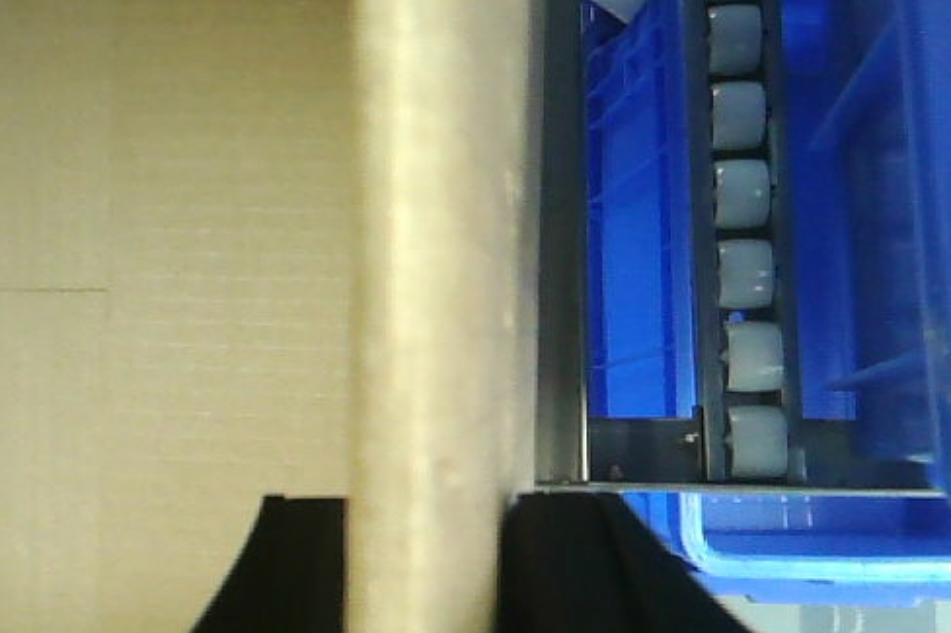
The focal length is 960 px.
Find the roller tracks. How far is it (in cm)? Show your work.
Position in the image: (739, 191)
Opposite edges: (691, 173), (784, 169)
Apparent size = √((784 - 691)² + (173 - 169)²) = 93 px
Actual size ≈ 4.0 cm
Distance = focal length · actual size / apparent size = 960 · 4.0 / 93 = 41.3 cm
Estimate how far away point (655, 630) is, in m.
0.083
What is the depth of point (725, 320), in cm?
41.9
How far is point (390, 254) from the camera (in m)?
0.074
